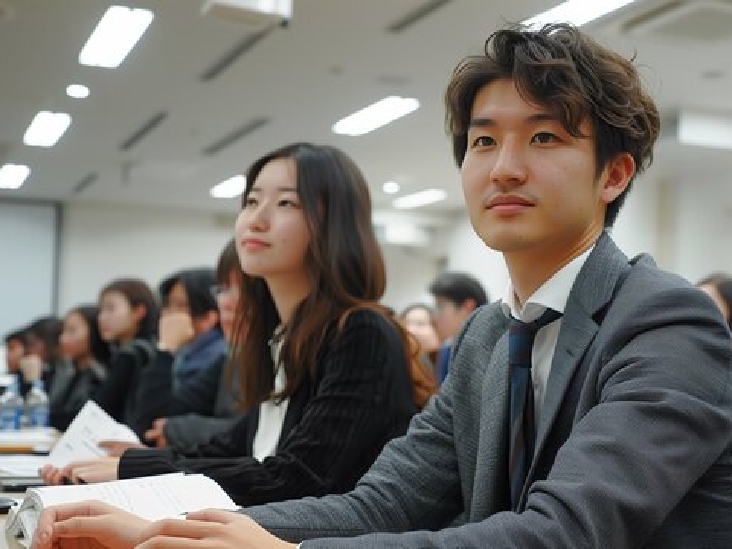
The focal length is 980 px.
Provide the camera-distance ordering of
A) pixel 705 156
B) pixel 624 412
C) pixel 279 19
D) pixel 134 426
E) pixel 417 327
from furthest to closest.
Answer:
pixel 705 156, pixel 417 327, pixel 279 19, pixel 134 426, pixel 624 412

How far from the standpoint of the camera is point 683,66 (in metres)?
6.97

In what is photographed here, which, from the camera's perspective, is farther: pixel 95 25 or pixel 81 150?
pixel 81 150

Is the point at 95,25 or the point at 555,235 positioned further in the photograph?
the point at 95,25

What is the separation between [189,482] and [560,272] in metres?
0.64

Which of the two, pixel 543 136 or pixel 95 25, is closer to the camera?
pixel 543 136

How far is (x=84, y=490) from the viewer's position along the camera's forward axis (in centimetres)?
137

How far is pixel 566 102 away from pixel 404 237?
527 inches

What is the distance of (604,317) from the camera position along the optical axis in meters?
1.18

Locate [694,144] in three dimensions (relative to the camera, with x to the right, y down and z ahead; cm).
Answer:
(283, -112, 837)

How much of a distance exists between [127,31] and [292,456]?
5.26 metres

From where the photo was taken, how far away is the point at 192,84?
7888 mm

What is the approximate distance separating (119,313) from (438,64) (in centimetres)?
328

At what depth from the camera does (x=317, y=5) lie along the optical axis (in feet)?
19.5

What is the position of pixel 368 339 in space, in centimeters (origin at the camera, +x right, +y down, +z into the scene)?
(0, 13, 204)

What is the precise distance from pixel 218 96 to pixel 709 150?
14.6 ft

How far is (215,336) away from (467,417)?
2.56 metres

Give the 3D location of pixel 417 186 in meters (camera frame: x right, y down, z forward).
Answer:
(0.65, -1.12, 12.54)

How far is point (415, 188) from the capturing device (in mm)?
12658

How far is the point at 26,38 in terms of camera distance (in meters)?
6.77

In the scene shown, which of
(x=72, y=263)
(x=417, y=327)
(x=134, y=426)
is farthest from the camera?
(x=72, y=263)

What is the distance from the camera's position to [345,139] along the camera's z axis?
32.1 ft

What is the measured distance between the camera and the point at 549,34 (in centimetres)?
129
